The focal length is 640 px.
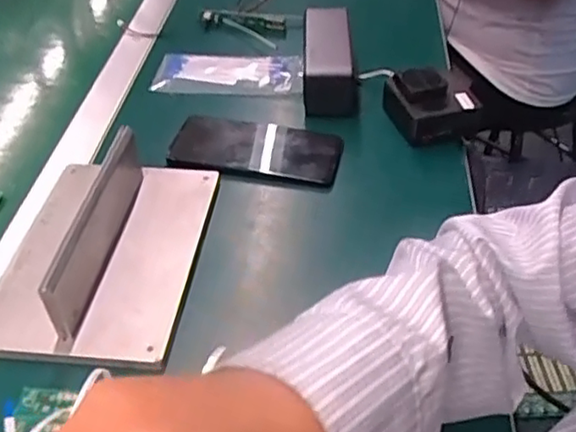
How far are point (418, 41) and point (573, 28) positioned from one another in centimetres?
23.5

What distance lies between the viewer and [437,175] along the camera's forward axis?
0.57 m

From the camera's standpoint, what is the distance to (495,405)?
333mm

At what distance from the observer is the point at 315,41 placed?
0.61 meters

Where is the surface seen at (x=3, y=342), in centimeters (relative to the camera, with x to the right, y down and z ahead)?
(-19.2, 8.6, 43.7)

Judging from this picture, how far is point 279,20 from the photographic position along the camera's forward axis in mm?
747

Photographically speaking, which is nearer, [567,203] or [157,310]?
[567,203]

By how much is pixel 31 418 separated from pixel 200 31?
1.643 ft

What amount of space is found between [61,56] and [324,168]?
4.330ft

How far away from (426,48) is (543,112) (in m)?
0.23

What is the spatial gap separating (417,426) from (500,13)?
2.780 feet

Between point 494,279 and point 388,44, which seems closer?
point 494,279

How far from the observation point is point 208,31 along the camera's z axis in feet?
2.49

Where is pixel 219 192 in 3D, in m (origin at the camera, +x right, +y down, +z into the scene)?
(-0.058, -0.020, 0.542)

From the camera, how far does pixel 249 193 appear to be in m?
0.55

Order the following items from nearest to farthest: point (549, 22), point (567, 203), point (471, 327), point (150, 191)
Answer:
point (471, 327)
point (567, 203)
point (150, 191)
point (549, 22)

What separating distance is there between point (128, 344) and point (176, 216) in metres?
0.12

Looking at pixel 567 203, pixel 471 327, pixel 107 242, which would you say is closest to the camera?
pixel 471 327

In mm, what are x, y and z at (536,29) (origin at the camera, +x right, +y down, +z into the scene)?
(374, -281, 953)

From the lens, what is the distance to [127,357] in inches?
16.71

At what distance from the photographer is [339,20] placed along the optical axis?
640mm

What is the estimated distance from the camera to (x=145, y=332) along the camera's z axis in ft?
1.43

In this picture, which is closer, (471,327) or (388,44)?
(471,327)
